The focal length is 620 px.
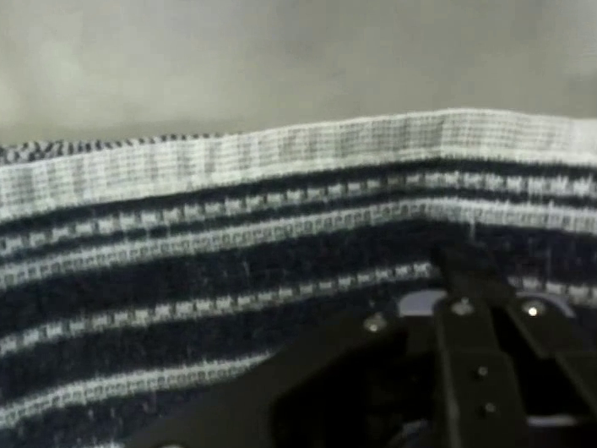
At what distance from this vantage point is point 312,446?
0.345 feet

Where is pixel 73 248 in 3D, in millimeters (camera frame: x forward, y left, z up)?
(189, 66, -7)

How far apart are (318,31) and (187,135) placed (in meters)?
0.053

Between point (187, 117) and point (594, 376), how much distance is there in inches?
5.68

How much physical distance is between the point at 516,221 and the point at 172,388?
0.116m

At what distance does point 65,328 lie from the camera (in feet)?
0.627

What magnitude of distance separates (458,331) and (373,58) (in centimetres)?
11.0

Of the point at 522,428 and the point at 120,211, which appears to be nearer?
the point at 522,428

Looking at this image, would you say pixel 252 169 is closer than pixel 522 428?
No

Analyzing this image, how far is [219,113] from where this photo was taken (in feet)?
0.651

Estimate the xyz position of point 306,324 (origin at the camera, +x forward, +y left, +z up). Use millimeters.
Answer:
(192, -3, -31)

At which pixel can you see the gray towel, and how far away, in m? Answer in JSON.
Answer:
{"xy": [192, 269], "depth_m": 0.190}

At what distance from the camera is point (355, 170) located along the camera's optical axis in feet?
0.614

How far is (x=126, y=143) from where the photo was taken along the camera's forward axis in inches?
7.42

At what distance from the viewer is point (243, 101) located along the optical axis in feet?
0.650

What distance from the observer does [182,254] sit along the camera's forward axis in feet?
0.622

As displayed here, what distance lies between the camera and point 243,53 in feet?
0.647
